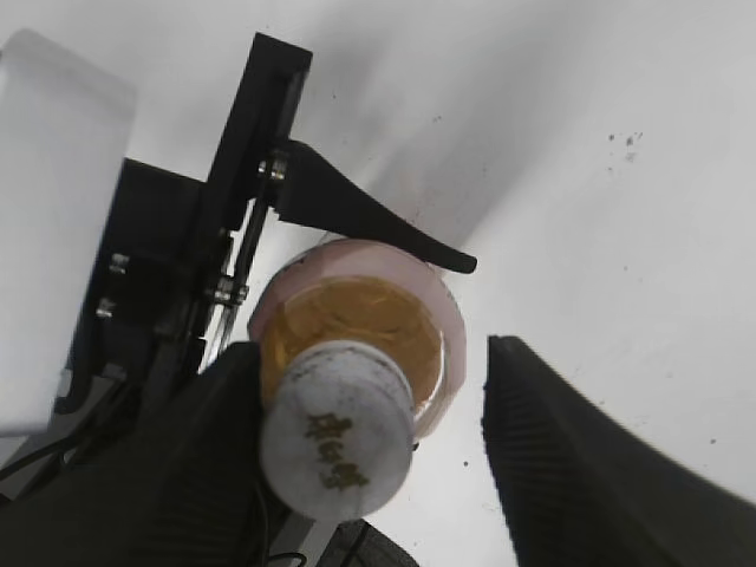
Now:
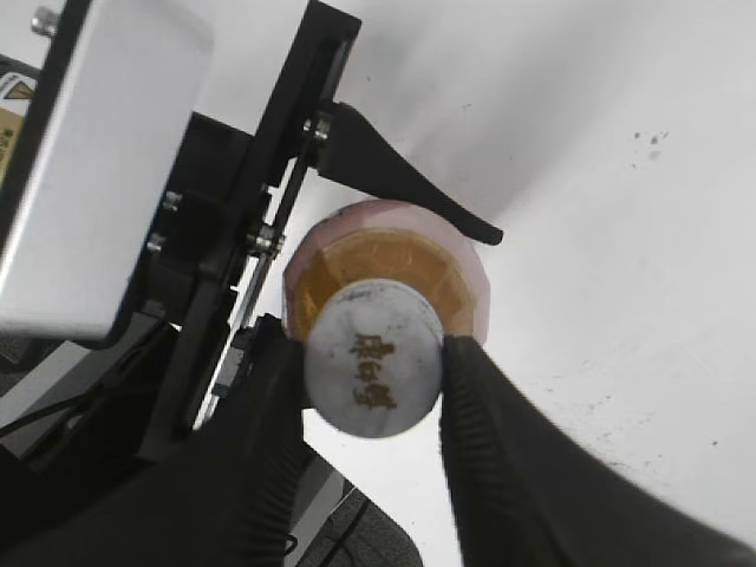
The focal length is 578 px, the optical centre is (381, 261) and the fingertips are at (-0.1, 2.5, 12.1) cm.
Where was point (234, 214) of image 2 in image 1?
[187, 271]
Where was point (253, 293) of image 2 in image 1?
[221, 340]
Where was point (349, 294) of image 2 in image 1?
[295, 372]
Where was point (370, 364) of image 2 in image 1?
[330, 445]
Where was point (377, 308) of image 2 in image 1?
[324, 384]
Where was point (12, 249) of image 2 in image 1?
out of view
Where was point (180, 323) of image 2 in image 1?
[141, 385]
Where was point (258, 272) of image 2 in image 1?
[224, 320]
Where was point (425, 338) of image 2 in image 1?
[382, 404]
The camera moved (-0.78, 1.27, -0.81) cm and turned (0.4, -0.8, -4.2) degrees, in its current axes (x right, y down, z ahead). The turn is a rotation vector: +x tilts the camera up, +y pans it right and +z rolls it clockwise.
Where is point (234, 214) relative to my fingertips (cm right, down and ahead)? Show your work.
Same point in image 1: (187, 271)
Lens distortion: small
Corrected for the turn = (187, 271) rotated by (-0.4, 0.8, 4.2) degrees = (196, 261)
Parallax in y = 261 − 214 = 47 px
Pixels from centre = 261 − 261 = 0 px
Depth = (focal length × move down − pixels from centre × move ahead) / parallax = (578 × 1.27 − 0 × (-0.81)) / 47 = (734.06 − 0) / 47 = 734.06 / 47 = 15.6 cm
Right of the camera = (x − centre x) × depth / focal length = (234 − 381) × 15.6 / 578 = -4.0 cm
Down from the camera = (y − centre y) × depth / focal length = (214 − 261) × 15.6 / 578 = -1.3 cm
From the fingertips = (right, down, depth) − fingertips = (-4.0, -1.3, 15.6) − (-0.1, 2.5, 12.1) = (-3.9, -3.8, 3.5) cm
Would the fingertips close on that exact spot? no
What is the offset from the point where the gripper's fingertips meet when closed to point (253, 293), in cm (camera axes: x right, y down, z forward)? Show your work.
Same point in image 1: (221, 340)
Lens distortion: small
Corrected for the turn = (221, 340) rotated by (-0.4, 0.8, 4.2) degrees = (224, 332)
Parallax in y = 332 − 293 = 39 px
Pixels from centre = 332 − 261 = 71 px
Depth = (focal length × move down − pixels from centre × move ahead) / parallax = (578 × 1.27 − 71 × (-0.81)) / 39 = (734.06 − (-57.51)) / 39 = 791.57 / 39 = 20.3 cm
Right of the camera = (x − centre x) × depth / focal length = (253 − 381) × 20.3 / 578 = -4.5 cm
Down from the camera = (y − centre y) × depth / focal length = (293 − 261) × 20.3 / 578 = 1.1 cm
From the fingertips = (right, down, depth) − fingertips = (-4.5, 1.1, 20.3) − (-0.1, 2.5, 12.1) = (-4.4, -1.4, 8.2) cm
Would the fingertips close on that exact spot? no
